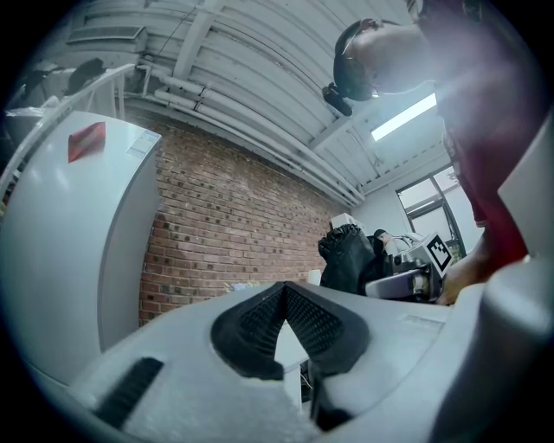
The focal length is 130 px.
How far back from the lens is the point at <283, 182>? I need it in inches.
67.1 inches
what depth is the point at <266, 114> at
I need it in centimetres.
141.4 centimetres
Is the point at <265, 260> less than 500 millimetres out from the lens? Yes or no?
no
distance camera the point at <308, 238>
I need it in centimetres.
161.1 centimetres
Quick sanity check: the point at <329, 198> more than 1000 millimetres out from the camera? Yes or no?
yes
